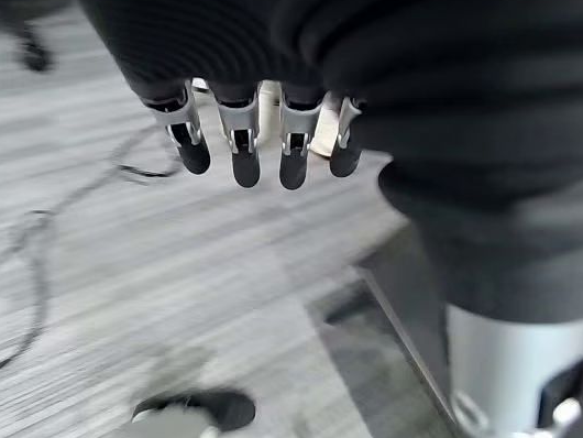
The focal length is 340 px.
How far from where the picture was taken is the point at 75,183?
68.0 centimetres

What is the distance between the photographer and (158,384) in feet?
1.846

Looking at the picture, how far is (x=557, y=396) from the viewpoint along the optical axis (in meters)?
0.085

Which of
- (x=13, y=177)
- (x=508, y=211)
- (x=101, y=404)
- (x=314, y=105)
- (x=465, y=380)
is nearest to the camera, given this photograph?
(x=508, y=211)

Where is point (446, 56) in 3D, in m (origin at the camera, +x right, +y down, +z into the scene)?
(0.024, -0.025, 0.057)

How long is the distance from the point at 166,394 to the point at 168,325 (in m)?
0.113

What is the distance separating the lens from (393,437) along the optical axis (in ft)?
2.063

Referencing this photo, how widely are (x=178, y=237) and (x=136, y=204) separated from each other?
11.0cm

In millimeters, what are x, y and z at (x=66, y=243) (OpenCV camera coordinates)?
(-419, 47, 627)

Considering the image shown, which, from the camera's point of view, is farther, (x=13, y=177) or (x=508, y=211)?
(x=13, y=177)

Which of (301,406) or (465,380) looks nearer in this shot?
(465,380)

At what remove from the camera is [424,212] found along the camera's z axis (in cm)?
7.5

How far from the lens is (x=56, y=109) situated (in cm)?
73.8

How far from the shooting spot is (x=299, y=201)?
2.618 feet

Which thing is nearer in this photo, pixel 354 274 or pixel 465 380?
pixel 465 380

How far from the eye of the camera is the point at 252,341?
0.632 meters

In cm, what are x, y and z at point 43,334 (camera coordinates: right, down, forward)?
(-41.6, 19.3, 55.7)

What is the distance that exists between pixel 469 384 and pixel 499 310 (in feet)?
0.096

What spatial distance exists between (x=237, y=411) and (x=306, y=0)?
635mm

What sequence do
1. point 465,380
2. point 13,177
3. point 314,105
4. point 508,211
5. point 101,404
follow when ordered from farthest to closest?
point 13,177 > point 101,404 > point 314,105 > point 465,380 > point 508,211

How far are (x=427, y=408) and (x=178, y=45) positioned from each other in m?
0.775

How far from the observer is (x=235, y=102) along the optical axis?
0.137 m

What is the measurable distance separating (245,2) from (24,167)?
2.614ft
